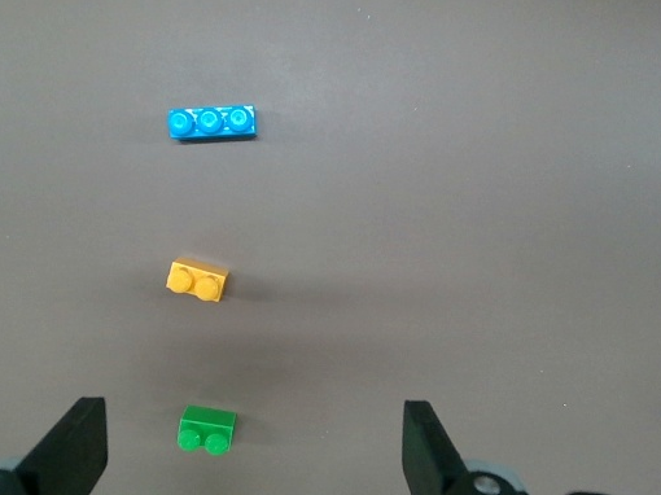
Describe the move, relative to the hand, that would put the fingertips at the blue brick.
a. right: 98mm, down: 133mm, forward: 386mm
b. left: 98mm, up: 133mm, forward: 386mm
c. left: 98mm, down: 133mm, forward: 386mm
d. right: 98mm, up: 133mm, forward: 386mm

b

Along the direction of approach, how far does the yellow block lie ahead of the tips?
a. 149mm
b. 243mm
c. 647mm
d. 397mm

d

Should you shift left or right to be lined up with the yellow block?
a. left
b. right

a

